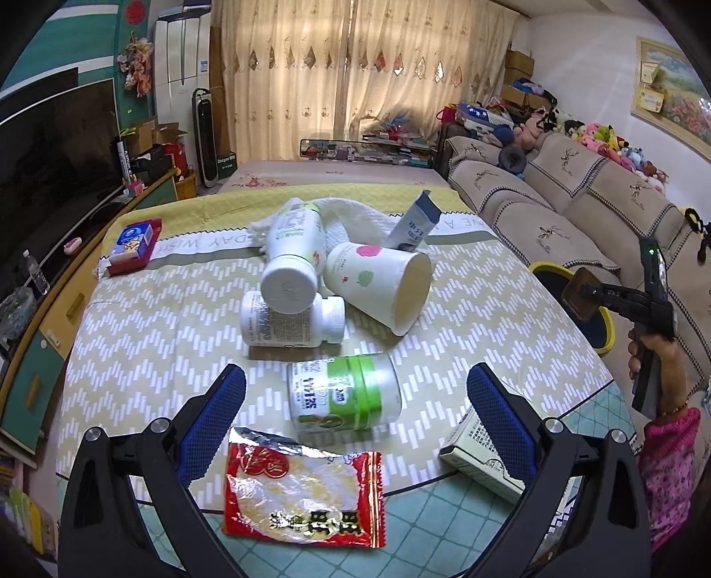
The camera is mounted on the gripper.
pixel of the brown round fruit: Not in this picture.
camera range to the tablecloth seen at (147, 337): 0.212 m.
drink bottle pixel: (295, 253)
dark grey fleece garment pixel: Not in view.
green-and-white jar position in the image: (342, 393)
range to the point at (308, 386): 0.158 m.
